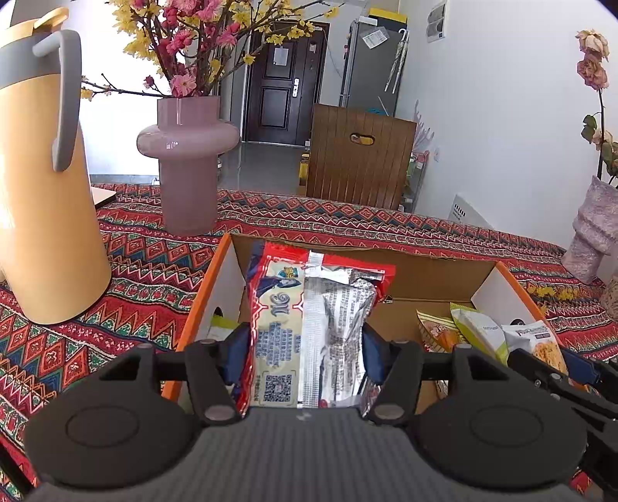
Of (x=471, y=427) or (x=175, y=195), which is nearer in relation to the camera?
(x=471, y=427)

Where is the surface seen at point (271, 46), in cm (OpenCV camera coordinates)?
(-51.9, -326.6, 358.2)

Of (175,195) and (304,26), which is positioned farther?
(304,26)

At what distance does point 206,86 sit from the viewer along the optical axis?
0.32m

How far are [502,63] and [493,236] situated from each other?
1.04 m

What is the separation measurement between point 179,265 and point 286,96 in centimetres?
453.5

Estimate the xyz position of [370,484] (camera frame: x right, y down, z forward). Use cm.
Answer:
(1.1, 3.9, 3.8)

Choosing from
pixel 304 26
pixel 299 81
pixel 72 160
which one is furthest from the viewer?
pixel 299 81

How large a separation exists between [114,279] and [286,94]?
4.57 metres

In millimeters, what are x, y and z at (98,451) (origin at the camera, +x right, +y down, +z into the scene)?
(-41, 38, 36)

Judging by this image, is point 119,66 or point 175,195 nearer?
point 175,195

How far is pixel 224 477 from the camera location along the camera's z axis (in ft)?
0.13

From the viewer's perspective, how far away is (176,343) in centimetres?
24.2

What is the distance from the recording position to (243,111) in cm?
403.8

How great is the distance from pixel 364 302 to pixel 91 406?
0.432 feet

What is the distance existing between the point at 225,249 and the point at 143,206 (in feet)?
1.04

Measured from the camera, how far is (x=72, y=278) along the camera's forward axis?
224 mm

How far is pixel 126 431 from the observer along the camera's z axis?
0.04m

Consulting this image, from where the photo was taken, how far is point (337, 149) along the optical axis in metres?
1.03

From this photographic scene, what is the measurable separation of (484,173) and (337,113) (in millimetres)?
756

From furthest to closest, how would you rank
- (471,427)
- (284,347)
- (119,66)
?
1. (119,66)
2. (284,347)
3. (471,427)

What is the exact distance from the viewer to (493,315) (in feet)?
0.96

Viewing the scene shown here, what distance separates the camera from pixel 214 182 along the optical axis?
0.40 m
